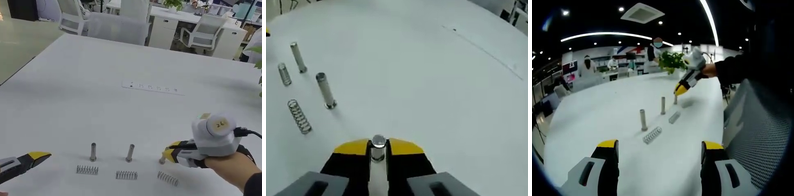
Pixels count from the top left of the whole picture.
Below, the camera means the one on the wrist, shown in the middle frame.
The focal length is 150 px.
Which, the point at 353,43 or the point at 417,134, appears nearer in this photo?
the point at 417,134

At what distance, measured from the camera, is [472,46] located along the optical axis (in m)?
0.34

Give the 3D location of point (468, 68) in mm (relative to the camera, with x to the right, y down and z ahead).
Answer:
(154, -57, 279)

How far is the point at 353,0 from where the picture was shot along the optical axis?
0.46m

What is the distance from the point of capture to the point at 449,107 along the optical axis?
21.2 centimetres

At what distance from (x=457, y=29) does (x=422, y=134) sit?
35.9cm

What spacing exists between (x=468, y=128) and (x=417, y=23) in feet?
1.03

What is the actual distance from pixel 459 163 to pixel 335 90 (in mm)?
200

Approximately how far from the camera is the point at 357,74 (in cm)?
22.8

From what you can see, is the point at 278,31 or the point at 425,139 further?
the point at 278,31

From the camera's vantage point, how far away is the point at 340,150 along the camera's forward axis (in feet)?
0.30

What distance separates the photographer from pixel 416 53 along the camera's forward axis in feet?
0.93

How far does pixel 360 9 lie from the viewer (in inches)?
15.81

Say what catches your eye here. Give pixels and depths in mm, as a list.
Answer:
- desk (437,72): 256 mm

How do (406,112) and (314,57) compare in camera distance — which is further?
(314,57)

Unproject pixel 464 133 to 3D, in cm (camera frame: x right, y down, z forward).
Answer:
(9.7, 5.2, 19.0)

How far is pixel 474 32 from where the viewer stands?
0.40 m

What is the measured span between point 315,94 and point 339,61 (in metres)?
0.08
